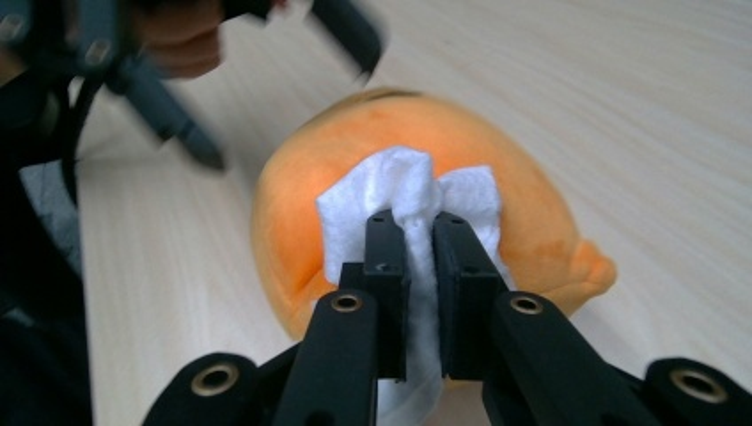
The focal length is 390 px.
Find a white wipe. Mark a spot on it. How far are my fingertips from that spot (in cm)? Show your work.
Where the fingertips would meet: pixel (406, 235), depth ≈ 11.2 cm
White wipe: pixel (391, 181), depth ≈ 10.0 cm
Ahead = object depth − fingertip depth = 10.0 − 11.2 = -1.2 cm
Right of the fingertips ≈ -0.5 cm
Down from the fingertips ≈ -1.5 cm
Distance = √(ahead² + right² + down²) = √((-1.2)² + (-0.5)² + (-1.5)²) = 2.0 cm
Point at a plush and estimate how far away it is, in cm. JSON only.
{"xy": [385, 118], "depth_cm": 12.8}
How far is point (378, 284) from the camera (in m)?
0.072
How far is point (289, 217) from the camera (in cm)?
11.0
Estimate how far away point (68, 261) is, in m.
0.415
